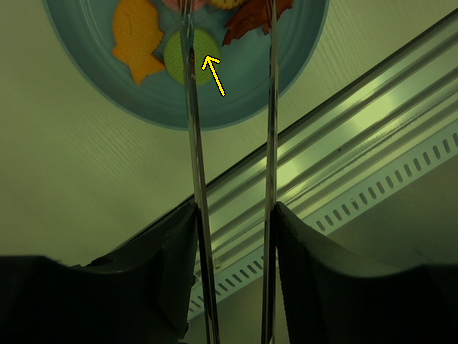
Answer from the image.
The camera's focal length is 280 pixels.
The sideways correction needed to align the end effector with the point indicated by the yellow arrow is 23 millimetres left.
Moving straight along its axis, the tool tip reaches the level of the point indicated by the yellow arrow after 132 millimetres.
